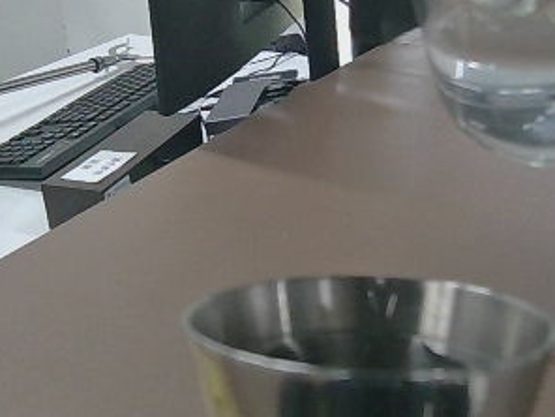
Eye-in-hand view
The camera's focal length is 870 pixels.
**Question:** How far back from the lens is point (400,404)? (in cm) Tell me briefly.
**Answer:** Seen from the camera, point (400,404) lies at a depth of 9.3 cm.

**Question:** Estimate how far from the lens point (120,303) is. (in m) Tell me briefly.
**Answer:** Relative to the camera, point (120,303) sits at a depth of 0.652 m.

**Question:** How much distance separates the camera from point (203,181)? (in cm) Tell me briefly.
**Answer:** The estimated depth of point (203,181) from the camera is 83.2 cm.

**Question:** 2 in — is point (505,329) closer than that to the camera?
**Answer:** No.

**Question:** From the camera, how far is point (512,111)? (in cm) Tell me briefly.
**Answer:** Looking through the camera, point (512,111) is about 15.8 cm away.

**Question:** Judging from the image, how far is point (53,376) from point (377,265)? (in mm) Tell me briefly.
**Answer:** From point (53,376) to point (377,265) it is 249 mm.

